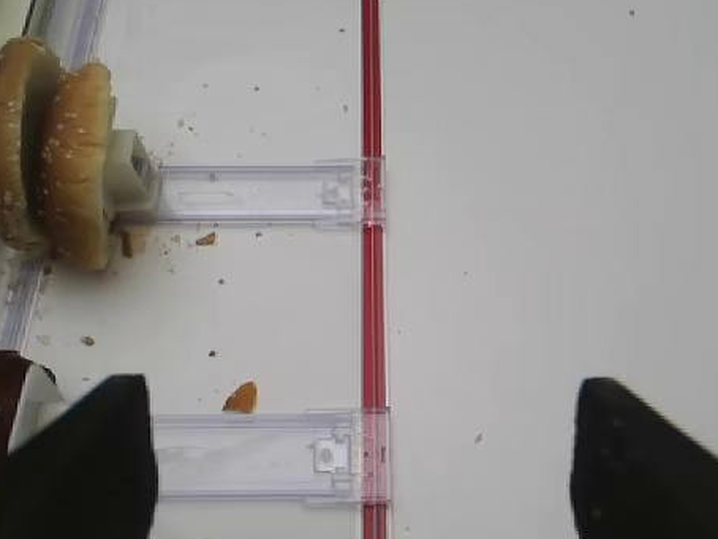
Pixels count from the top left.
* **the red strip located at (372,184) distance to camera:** 395 millimetres.
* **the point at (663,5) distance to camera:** 451 millimetres.
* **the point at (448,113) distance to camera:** 416 millimetres.
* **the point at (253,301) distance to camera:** 366 millimetres.
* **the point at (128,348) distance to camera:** 355 millimetres.
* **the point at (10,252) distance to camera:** 377 millimetres.
